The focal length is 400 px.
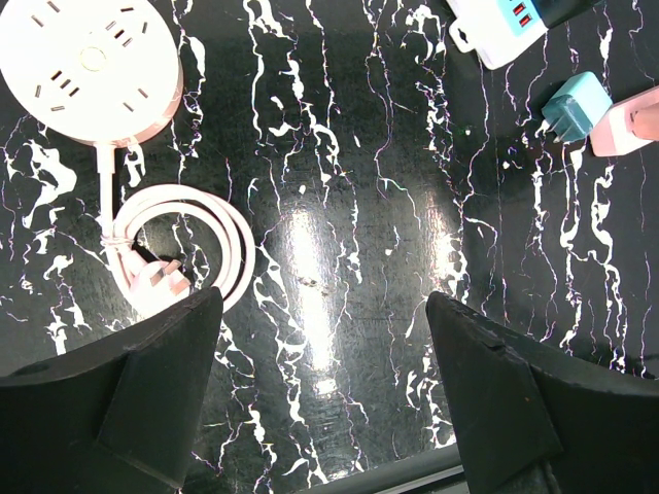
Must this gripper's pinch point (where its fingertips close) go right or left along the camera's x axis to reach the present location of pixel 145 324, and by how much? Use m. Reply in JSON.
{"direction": "left", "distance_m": 0.047}

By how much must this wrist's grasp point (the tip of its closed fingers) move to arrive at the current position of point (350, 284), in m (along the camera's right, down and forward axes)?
(0.018, 0.009, 0.188)

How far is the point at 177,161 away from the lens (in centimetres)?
29.1

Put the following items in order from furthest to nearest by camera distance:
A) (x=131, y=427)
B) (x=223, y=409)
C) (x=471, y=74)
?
(x=471, y=74), (x=223, y=409), (x=131, y=427)

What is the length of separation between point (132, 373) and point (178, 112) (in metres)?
0.25

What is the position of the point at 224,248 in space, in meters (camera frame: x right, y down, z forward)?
(-0.079, -0.002, 0.299)

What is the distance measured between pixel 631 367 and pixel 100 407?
20.75 inches

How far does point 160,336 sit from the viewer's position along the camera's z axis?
0.10 m

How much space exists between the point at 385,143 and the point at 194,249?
0.17 metres

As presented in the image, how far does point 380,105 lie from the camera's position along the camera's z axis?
1.068ft

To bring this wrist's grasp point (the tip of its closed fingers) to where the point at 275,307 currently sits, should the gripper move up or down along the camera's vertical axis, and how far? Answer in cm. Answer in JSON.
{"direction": "down", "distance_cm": 2.6}

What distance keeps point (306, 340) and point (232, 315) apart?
6.4 cm

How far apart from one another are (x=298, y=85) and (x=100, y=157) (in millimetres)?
150

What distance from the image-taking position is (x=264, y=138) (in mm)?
305

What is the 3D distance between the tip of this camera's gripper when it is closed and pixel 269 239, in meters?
0.17

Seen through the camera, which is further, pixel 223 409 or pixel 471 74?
pixel 471 74

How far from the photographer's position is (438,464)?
390mm

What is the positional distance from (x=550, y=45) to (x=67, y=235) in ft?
1.41

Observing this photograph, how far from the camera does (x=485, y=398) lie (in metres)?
0.10

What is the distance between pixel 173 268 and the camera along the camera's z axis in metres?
0.27

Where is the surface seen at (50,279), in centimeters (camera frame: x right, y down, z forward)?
(-19.6, 2.0, 27.8)

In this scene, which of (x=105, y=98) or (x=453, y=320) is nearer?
(x=453, y=320)

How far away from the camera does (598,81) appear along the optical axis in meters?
0.35

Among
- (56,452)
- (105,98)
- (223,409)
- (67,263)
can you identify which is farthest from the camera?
(223,409)

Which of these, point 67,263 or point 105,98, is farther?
point 67,263

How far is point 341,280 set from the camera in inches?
13.17

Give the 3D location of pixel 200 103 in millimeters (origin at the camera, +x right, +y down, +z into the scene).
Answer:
(-95, -107, 291)
